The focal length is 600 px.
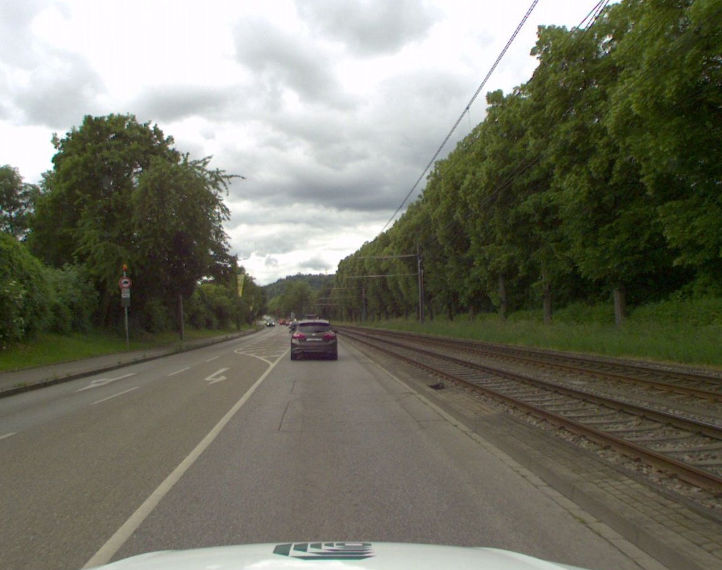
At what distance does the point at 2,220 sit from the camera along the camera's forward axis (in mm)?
47958

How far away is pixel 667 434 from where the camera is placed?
26.7 ft

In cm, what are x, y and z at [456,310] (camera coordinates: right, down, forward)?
(948, 270, 6227)

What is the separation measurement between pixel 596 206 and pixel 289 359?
1522 cm

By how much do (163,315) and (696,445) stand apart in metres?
43.2

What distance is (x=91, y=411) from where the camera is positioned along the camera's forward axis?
10.1m

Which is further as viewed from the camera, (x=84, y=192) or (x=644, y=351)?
(x=84, y=192)

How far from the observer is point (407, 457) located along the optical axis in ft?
21.6

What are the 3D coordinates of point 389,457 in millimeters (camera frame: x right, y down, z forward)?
(290, 1883, 6597)

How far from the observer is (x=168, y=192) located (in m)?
33.0

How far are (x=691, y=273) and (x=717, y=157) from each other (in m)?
9.70

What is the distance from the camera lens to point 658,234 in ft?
82.7

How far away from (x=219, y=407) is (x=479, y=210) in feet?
94.8

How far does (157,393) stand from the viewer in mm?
12415

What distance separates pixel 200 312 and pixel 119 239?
28.4 m

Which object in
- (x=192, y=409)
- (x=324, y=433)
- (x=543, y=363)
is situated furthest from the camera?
(x=543, y=363)

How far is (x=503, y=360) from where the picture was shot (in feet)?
70.3

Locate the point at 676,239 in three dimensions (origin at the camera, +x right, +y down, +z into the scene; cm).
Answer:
(1137, -161, 2310)

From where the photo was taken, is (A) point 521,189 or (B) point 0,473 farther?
(A) point 521,189

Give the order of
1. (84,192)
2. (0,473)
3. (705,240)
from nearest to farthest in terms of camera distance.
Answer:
(0,473)
(705,240)
(84,192)

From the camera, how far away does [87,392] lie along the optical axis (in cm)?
1362

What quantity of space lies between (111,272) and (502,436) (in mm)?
31179

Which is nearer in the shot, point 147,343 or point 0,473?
point 0,473
